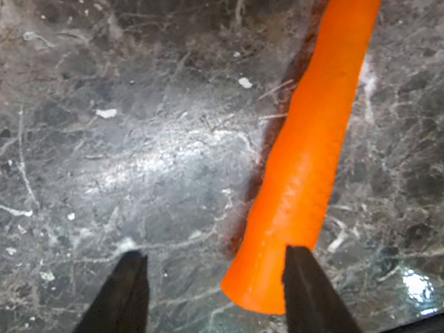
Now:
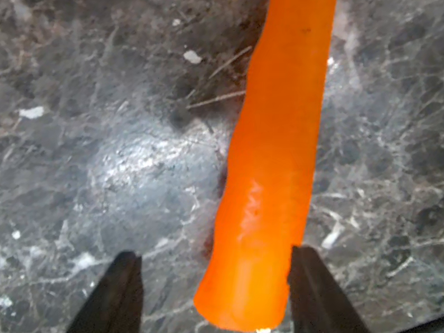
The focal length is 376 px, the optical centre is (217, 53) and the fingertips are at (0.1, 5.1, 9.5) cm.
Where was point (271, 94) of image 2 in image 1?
[308, 121]
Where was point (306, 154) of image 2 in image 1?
[329, 172]
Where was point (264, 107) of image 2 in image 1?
[300, 130]
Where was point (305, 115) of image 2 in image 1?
[332, 141]
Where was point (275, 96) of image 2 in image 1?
[310, 123]
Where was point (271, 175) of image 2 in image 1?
[302, 184]
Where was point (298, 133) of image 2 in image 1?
[325, 154]
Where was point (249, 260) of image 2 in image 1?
[276, 252]
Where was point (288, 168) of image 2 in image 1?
[314, 181]
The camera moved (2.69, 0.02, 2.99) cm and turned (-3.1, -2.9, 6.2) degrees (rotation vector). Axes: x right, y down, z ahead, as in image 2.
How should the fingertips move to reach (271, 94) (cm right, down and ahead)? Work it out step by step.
Match in image 1: (308, 121)
Lens distortion: small
Without the rotation = (308, 121) rotated by (3.1, 2.9, -6.2) degrees = (333, 90)
Shift in x = 333 − 271 = 62 px
Pixels from centre = 333 − 217 = 116 px
Depth = (focal length × move right − pixels from centre × move ahead) / shift = (376 × 2.69 − 116 × 2.99) / 62 = (1011.44 − 346.84) / 62 = 664.6 / 62 = 10.7 cm
Right of the camera = (x − centre x) × depth / focal length = (271 − 217) × 10.7 / 376 = 1.5 cm
Down from the camera = (y − centre y) × depth / focal length = (94 − 53) × 10.7 / 376 = 1.2 cm
Offset = (right, down, depth) − fingertips = (1.5, 1.2, 10.7) − (0.1, 5.1, 9.5) = (1.4, -3.9, 1.2) cm
Would the fingertips close on that exact spot? no
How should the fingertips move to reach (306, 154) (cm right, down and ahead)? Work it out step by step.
Match in image 1: (329, 172)
Lens distortion: small
Without the rotation = (329, 172) rotated by (3.1, 2.9, -6.2) degrees = (359, 138)
Shift in x = 359 − 306 = 53 px
Pixels from centre = 359 − 217 = 142 px
Depth = (focal length × move right − pixels from centre × move ahead) / shift = (376 × 2.69 − 142 × 2.99) / 53 = (1011.44 − 424.58) / 53 = 586.86 / 53 = 11.1 cm
Right of the camera ≈ 2.6 cm
Down from the camera ≈ 2.7 cm
Offset = (right, down, depth) − fingertips = (2.6, 2.7, 11.1) − (0.1, 5.1, 9.5) = (2.5, -2.4, 1.6) cm
Would the fingertips close on that exact spot? no
